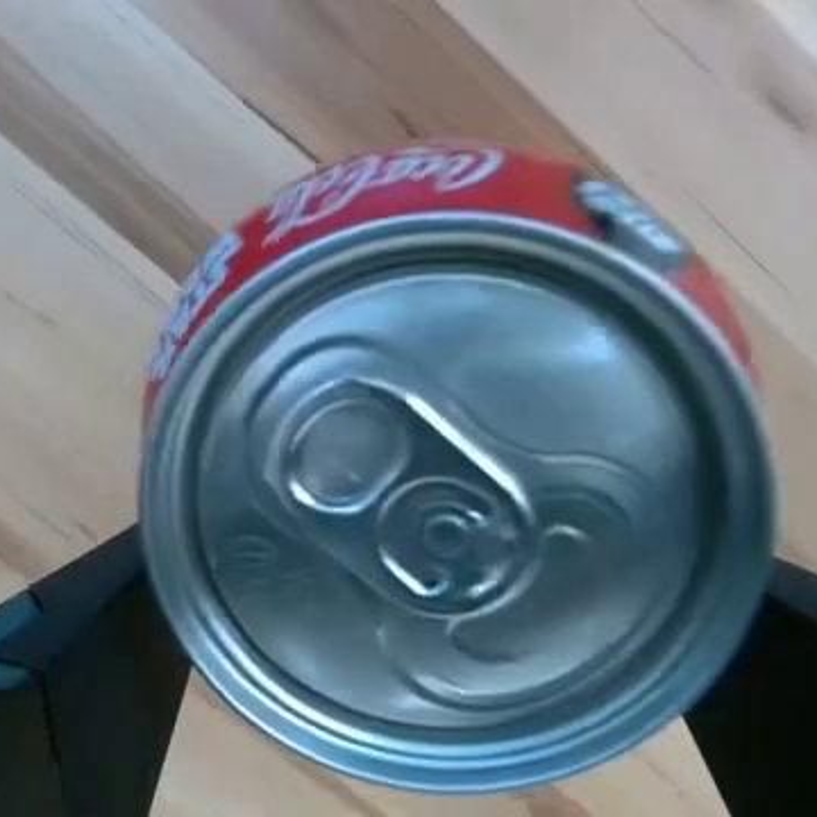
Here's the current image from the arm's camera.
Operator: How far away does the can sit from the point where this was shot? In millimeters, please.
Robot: 74 mm
